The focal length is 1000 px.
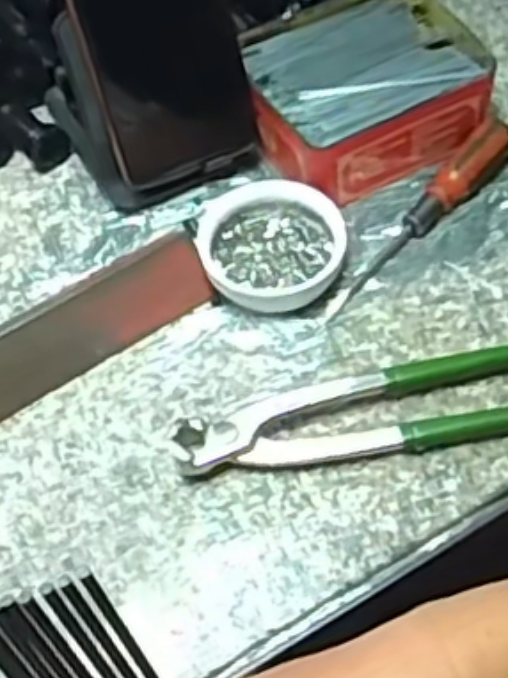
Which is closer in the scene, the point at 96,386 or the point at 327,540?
the point at 327,540

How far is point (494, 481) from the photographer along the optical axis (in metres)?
0.45

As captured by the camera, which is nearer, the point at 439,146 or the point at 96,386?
the point at 96,386

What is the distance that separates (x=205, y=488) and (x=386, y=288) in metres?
0.14

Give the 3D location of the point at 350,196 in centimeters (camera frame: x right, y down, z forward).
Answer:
(5.3, -7.7, 54.4)

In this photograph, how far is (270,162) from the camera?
22.70 inches

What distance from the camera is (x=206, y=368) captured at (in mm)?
499

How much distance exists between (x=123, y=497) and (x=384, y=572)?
12.4cm

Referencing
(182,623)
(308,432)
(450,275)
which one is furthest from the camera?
(450,275)

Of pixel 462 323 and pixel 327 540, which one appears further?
pixel 462 323

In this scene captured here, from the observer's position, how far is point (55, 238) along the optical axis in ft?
1.83

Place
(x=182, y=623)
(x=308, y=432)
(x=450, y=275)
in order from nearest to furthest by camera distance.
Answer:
(x=182, y=623) → (x=308, y=432) → (x=450, y=275)

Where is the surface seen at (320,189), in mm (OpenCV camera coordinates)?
(36, -79, 537)

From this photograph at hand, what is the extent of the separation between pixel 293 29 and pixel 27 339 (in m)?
0.23

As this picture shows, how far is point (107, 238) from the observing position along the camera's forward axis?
0.55 m

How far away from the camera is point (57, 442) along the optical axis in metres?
0.48

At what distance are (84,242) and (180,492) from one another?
16.4 cm

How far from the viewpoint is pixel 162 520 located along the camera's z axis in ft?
1.49

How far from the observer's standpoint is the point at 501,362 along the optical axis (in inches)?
19.10

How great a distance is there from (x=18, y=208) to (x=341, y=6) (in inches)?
8.66

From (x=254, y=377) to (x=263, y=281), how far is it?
52 mm

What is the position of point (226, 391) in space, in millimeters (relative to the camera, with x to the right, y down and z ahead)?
(-13, 26, 491)

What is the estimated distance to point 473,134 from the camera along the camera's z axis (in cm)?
55.1
